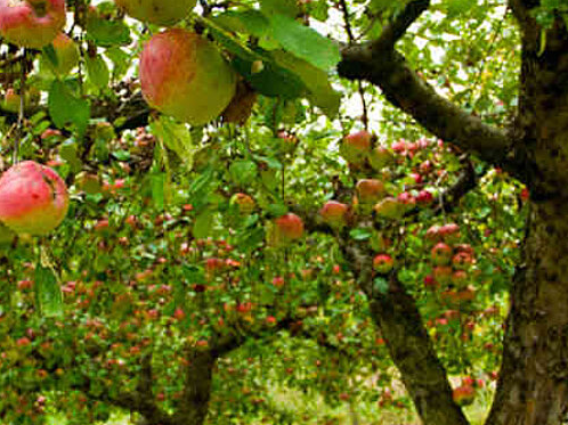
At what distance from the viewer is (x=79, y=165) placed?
2208 mm

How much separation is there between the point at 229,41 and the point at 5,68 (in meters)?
0.64

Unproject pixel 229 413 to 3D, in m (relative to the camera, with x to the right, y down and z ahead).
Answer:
(-0.62, 2.26, 8.10)

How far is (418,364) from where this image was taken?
387 centimetres

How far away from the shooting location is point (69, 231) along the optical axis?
3278 mm

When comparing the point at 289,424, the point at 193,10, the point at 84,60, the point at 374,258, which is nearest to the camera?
the point at 193,10

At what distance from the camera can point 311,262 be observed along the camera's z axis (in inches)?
220

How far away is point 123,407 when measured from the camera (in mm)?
6214

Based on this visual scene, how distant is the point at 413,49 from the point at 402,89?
1.30 metres

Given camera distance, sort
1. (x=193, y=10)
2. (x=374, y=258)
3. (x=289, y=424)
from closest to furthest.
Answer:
(x=193, y=10)
(x=374, y=258)
(x=289, y=424)

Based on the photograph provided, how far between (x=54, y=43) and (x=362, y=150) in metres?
2.12

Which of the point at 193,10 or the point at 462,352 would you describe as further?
the point at 462,352

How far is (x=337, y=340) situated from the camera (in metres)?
6.56

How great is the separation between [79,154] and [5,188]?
1.54m

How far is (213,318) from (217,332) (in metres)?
0.63

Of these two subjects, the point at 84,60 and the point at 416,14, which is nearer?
the point at 84,60

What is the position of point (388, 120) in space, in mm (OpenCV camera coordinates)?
(730, -658, 5318)

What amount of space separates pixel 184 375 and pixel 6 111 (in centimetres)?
556

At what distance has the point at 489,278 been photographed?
4.17 meters

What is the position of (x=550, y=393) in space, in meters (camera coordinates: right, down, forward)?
(1.13, 0.78, 3.23)

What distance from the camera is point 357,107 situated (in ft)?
19.0

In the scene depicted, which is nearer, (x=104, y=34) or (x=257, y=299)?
(x=104, y=34)

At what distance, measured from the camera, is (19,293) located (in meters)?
4.60
